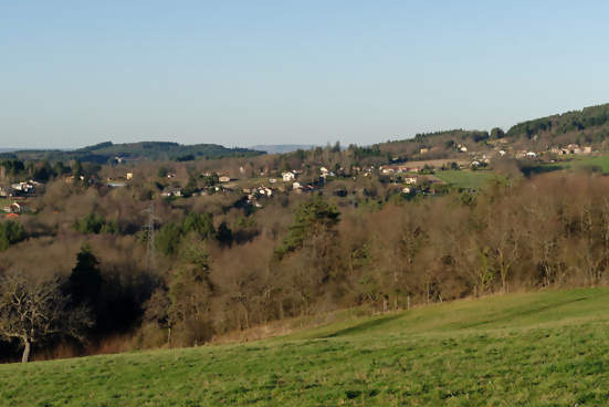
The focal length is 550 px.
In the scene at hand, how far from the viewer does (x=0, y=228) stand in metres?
75.9

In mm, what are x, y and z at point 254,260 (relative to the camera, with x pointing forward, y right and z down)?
(57219, -5169, 5937)

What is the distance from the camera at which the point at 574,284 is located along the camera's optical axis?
4421cm

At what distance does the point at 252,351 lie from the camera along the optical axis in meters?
20.9

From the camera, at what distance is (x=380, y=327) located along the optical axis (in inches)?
1339

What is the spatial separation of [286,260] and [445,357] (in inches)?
1538

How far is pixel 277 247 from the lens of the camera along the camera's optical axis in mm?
57951

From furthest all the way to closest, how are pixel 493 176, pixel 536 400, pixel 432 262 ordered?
1. pixel 493 176
2. pixel 432 262
3. pixel 536 400

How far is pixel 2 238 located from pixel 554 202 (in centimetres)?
6682

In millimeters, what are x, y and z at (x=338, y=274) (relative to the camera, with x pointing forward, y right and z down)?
(56523, 3534, 7364)

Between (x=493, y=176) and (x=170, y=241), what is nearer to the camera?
(x=493, y=176)

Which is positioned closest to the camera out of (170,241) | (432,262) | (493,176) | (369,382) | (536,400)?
(536,400)

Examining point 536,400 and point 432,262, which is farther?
point 432,262

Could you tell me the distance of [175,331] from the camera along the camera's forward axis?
1915 inches

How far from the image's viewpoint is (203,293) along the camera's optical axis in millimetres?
50715

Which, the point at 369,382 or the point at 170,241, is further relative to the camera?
the point at 170,241

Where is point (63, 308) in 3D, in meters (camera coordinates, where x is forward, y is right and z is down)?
(45.44, -19.80, 8.60)

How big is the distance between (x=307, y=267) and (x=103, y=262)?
24.9 meters

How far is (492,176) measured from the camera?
58.2 meters

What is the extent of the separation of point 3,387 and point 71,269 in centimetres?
4327

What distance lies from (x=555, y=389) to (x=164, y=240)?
72.2 meters

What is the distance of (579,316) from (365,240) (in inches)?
1268

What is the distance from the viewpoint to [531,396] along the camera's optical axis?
11.1 meters
